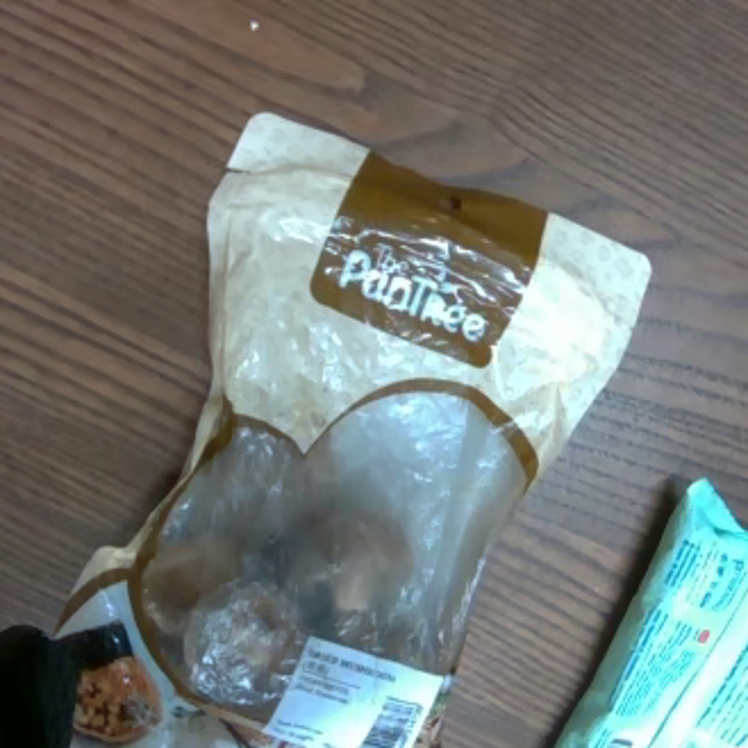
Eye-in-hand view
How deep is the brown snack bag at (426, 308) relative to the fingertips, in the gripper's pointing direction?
17.0 centimeters.
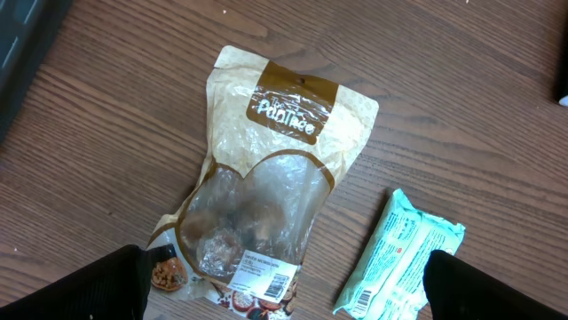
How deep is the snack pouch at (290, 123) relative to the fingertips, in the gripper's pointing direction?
17.0 centimeters.
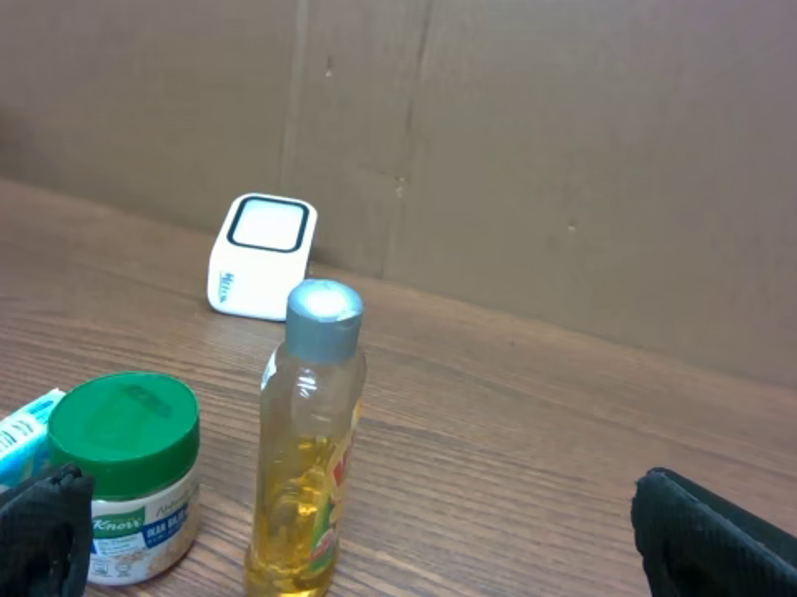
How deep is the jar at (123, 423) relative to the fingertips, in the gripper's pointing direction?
12.7 centimeters.
